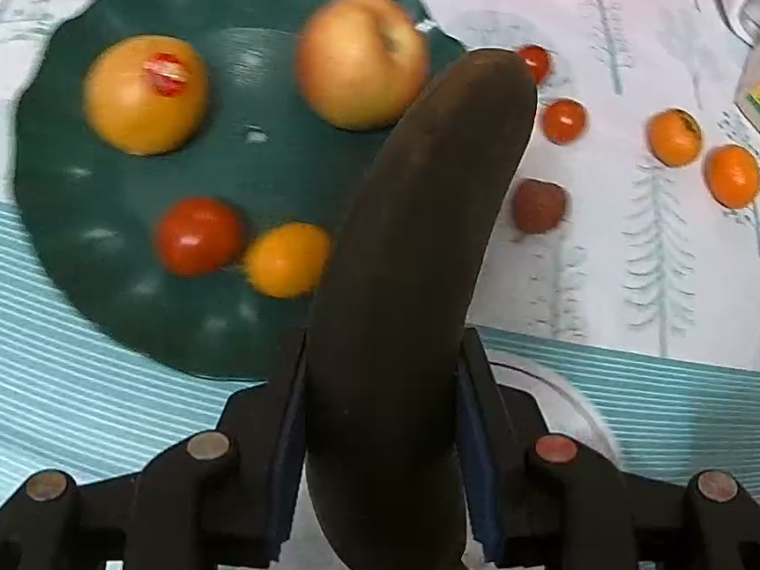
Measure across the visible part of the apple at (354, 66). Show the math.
Real size ≈ 6.6 cm
Edge pixels: (315, 112), (405, 9)
Size in pixels = √((405 − 315)² + (112 − 9)²) = 137 px
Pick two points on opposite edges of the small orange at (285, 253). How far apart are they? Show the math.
Real size ≈ 3.2 cm
Edge pixels: (270, 296), (297, 222)
Size in pixels = √((297 − 270)² + (296 − 222)²) = 79 px
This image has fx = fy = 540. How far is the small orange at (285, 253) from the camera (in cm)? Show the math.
Distance from the camera = focal length × real size ÷ size in pixels = 540 × 3.2 ÷ 79 = 21.9 cm
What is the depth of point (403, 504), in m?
0.097
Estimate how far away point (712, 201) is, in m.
0.336
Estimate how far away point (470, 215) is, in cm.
10.9
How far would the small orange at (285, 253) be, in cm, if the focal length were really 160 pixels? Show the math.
Distance from the camera = focal length × real size ÷ size in pixels = 160 × 3.2 ÷ 79 = 6.5 cm
